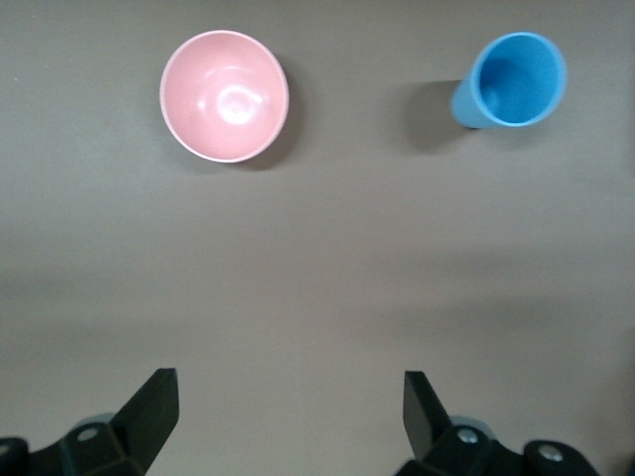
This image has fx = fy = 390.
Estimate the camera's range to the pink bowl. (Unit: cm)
44.7cm
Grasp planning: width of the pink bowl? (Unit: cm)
13.6cm
